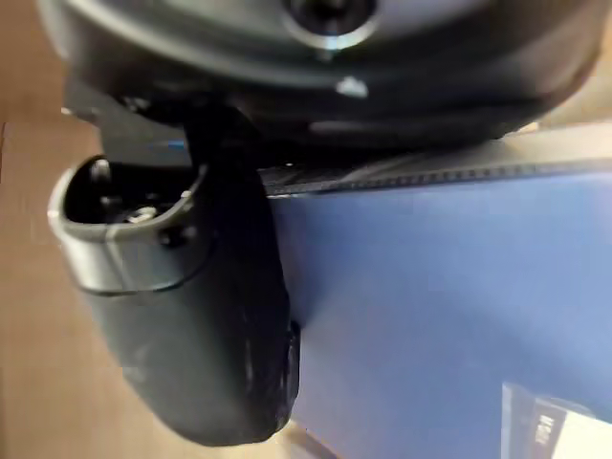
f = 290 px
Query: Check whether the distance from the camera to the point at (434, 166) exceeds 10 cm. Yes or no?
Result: No
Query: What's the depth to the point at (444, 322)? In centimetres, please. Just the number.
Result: 7.1
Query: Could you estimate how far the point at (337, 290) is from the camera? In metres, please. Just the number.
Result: 0.087
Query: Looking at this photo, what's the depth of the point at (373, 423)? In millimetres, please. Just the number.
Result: 112
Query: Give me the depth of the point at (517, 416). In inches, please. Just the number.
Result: 2.8
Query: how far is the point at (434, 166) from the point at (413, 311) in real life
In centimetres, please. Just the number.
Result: 3.7
